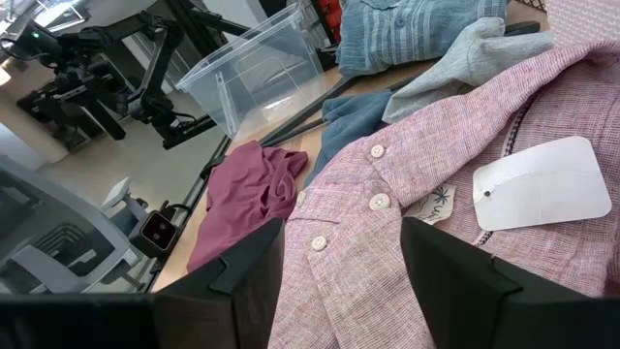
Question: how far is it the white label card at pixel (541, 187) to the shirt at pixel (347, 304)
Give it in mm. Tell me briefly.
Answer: 100 mm or so.

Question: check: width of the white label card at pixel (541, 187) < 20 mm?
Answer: No

